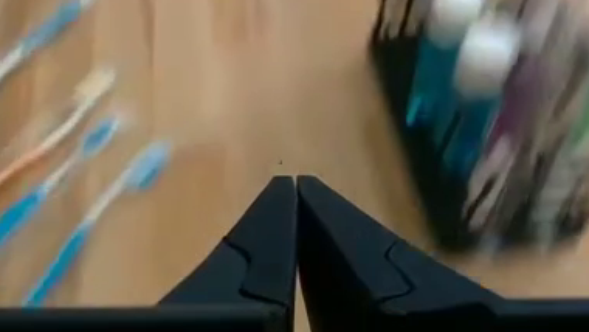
Query: What is the true 3D distance from the point at <420, 114> to the point at <250, 162>?
A. 6cm
B. 11cm
C. 19cm
D. 33cm
Result: B. 11cm
Query: What's the depth of the point at <101, 194> in this frame?
A. 43cm
B. 30cm
Result: B. 30cm
Query: What is the distance between the camera and the point at <202, 191>?
A. 7cm
B. 30cm
C. 14cm
D. 65cm
Result: B. 30cm
Query: Let me know the depth of the point at <250, 162>.
A. 49cm
B. 77cm
C. 31cm
D. 20cm
Result: C. 31cm
Query: What distance separates the point at <405, 155> from the camera?
A. 66cm
B. 139cm
C. 31cm
D. 294cm
Result: C. 31cm
Query: Check whether the distance from the camera to the point at <526, 191> is below 50cm.
A. No
B. Yes
Result: B. Yes
